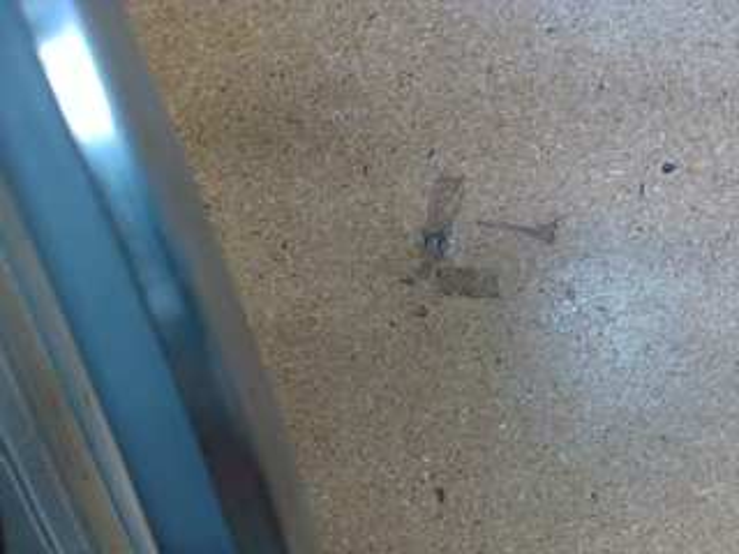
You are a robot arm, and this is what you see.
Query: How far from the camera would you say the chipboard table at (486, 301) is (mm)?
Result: It's about 261 mm away.
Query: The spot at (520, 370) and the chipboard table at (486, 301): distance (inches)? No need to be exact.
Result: I'd say 1 in.
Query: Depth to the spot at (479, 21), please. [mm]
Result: 237 mm or so.
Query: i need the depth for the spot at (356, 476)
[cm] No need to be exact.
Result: Looks like 29 cm.
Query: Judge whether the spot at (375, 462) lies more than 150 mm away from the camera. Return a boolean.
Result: True
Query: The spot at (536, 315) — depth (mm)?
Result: The camera is 258 mm from the spot at (536, 315).
